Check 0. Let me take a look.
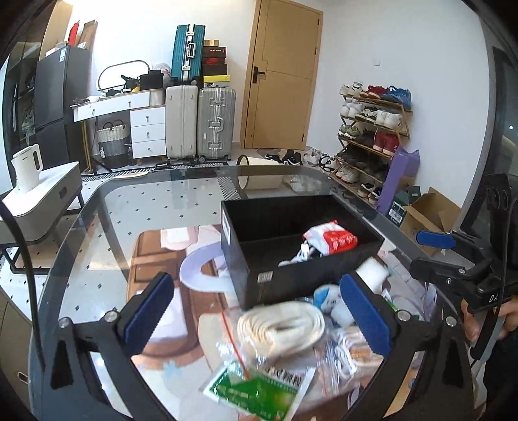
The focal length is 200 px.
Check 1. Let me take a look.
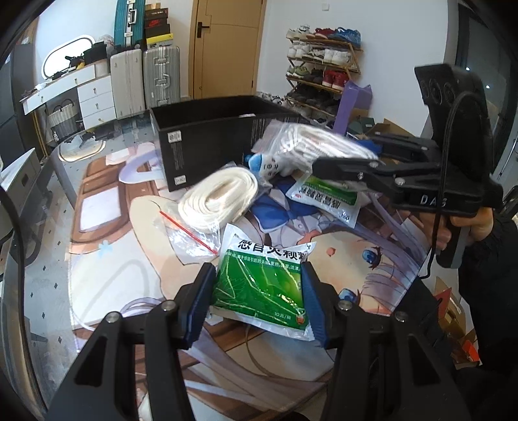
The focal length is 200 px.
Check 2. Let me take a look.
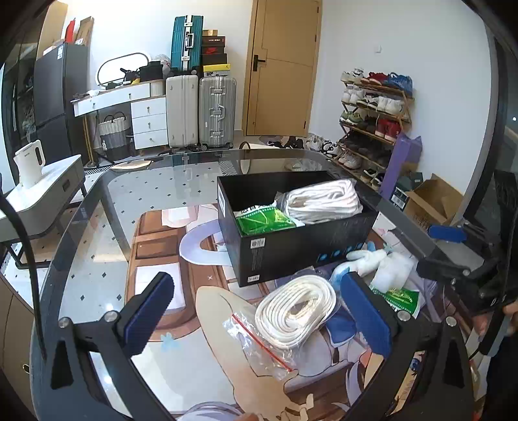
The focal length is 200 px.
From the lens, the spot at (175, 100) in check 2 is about 1.43 m away.
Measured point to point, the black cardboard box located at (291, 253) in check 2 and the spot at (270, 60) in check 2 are 2.44 m apart.
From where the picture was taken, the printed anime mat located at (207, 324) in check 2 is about 0.16 m away.
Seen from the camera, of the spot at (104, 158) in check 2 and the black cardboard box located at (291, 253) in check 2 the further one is the spot at (104, 158) in check 2.
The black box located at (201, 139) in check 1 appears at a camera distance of 0.19 m.
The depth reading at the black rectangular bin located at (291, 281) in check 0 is 0.18 m.
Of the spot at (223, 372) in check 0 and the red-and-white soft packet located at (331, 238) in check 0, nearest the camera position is the spot at (223, 372) in check 0.
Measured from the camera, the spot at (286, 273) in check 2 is 0.21 m away.
